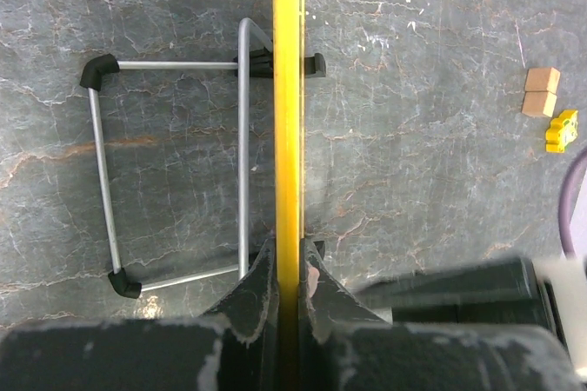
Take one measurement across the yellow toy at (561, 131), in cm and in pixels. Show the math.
Physical size: about 6.5 cm
Opposite edges: (561, 112), (561, 152)
Size in the image = 152 - 112 = 40 px
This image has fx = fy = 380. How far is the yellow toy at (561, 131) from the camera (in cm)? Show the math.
Distance from the camera = focal length * physical size / size in the image = 380 * 6.5 / 40 = 61.8 cm
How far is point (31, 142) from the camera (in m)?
0.21
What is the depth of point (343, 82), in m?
0.33
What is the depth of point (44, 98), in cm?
21.2
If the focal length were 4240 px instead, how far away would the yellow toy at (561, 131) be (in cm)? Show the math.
Distance from the camera = focal length * physical size / size in the image = 4240 * 6.5 / 40 = 689.0 cm
